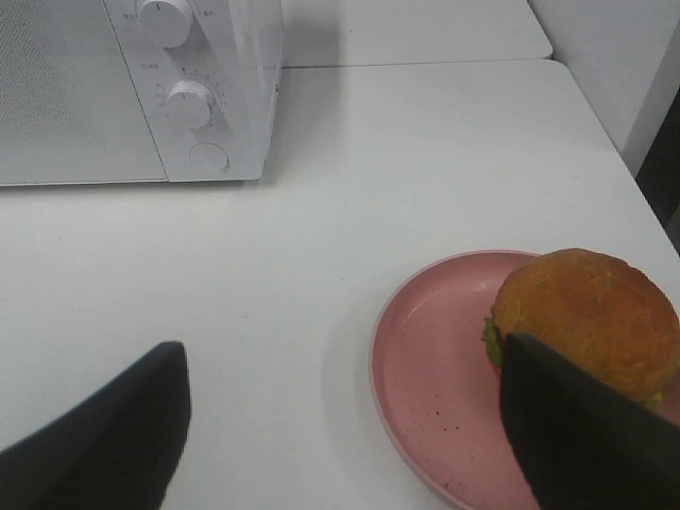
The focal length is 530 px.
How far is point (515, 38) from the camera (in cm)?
72.6
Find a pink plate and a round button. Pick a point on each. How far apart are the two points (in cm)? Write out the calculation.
Pink plate: at (432, 377), depth: about 37.6 cm
Round button: at (166, 20), depth: about 38.6 cm
Difference across the image: about 31.8 cm
Depth difference = 38.6 - 37.6 = 1.0 cm
Straight-line distance = sqrt(difference across the image^2 + depth difference^2) = sqrt(31.8^2 + 1.0^2) = 31.8 cm
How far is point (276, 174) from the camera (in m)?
0.54
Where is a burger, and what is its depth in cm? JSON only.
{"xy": [589, 305], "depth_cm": 28.7}
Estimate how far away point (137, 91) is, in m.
0.45
